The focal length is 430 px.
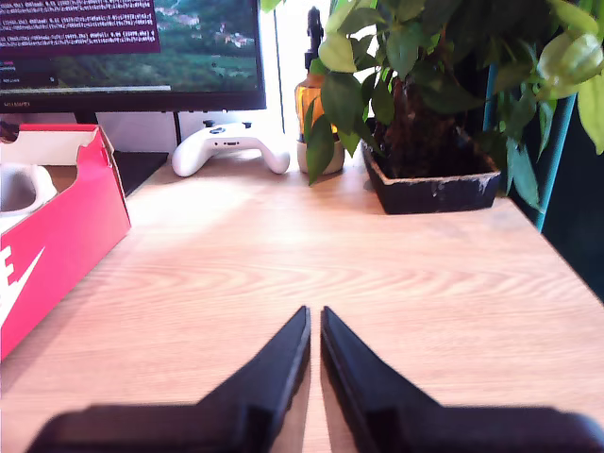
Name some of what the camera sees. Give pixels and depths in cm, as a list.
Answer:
- rounded white shoe (17, 187): 36.7 cm
- desk (329, 256): 39.8 cm

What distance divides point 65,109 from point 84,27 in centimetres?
9.2

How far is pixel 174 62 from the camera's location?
435mm

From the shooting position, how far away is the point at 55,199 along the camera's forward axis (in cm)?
33.4

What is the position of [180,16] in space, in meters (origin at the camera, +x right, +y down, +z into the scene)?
(-0.122, -0.202, 0.414)

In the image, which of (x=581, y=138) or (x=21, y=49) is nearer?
(x=21, y=49)

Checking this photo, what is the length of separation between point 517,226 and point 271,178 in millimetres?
291

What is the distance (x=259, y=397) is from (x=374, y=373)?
25mm

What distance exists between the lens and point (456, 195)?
1.474 ft

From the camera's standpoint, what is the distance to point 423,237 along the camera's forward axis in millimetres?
420

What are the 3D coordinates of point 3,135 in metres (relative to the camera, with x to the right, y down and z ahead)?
(-0.303, -0.091, 0.428)

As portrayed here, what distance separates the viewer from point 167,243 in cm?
43.1

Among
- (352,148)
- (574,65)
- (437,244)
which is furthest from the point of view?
(352,148)

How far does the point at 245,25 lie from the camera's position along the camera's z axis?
0.413m

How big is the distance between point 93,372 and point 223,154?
1.321ft

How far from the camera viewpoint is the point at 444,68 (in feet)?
1.407

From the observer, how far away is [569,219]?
0.636m

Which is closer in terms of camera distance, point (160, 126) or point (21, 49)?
point (21, 49)
